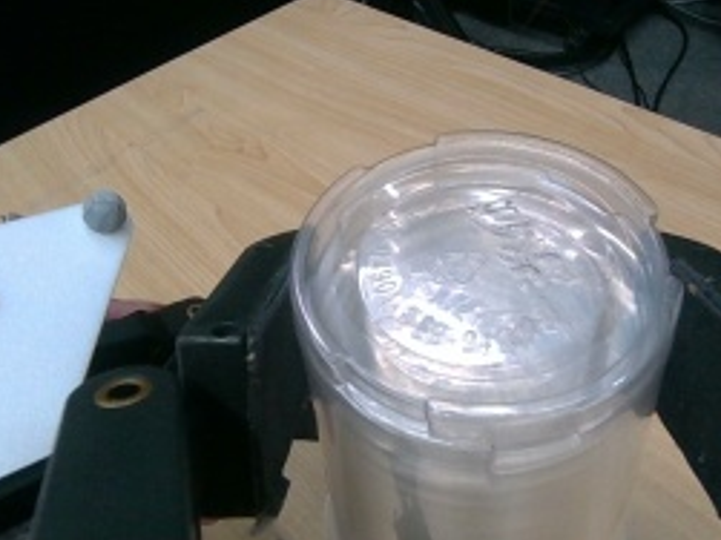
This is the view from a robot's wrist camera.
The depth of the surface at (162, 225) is 0.377m.
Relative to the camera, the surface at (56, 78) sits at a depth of 0.987m.
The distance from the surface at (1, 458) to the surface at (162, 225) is 0.302m.
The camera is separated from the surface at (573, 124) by 0.402m.
